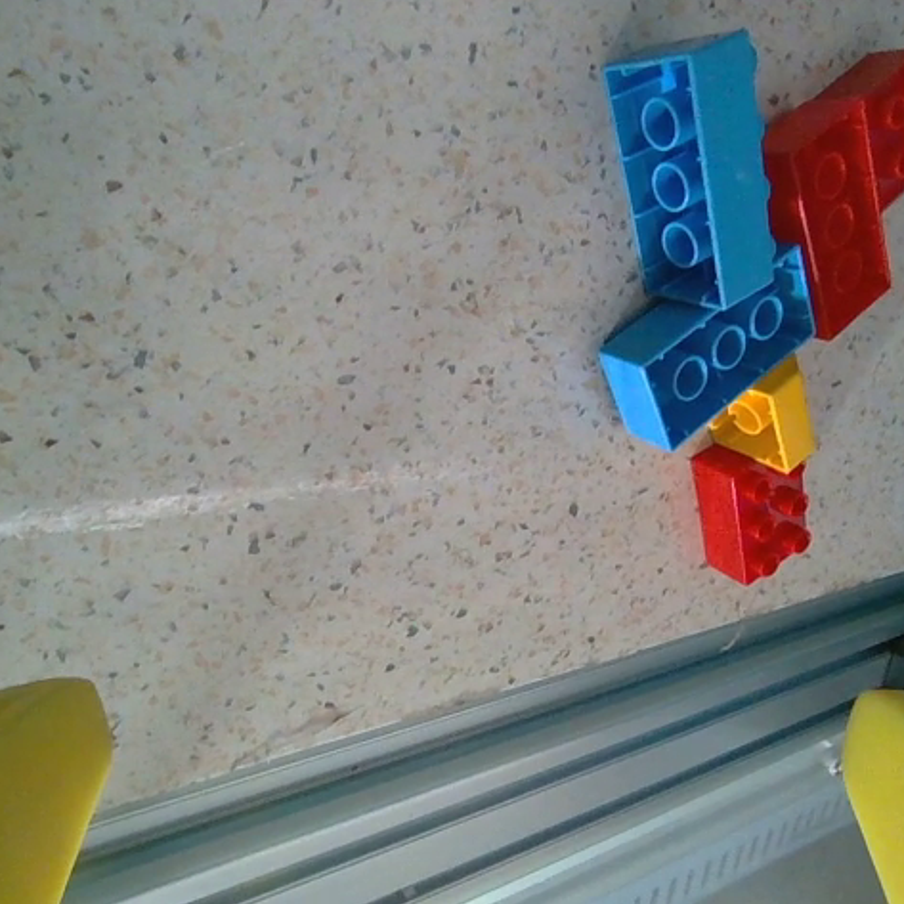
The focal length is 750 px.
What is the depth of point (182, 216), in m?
0.154
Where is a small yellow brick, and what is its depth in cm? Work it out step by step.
Location: (765, 419)
Opposite edges: (748, 390), (804, 460)
Apparent size = sqrt((804 - 748)^2 + (460 - 390)^2) = 90 px
Real size ≈ 2.9 cm
Depth = focal length * real size / apparent size = 750 * 2.9 / 90 = 24.2 cm
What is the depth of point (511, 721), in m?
0.262
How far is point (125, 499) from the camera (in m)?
0.167
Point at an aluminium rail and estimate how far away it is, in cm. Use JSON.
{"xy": [614, 721], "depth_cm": 28.8}
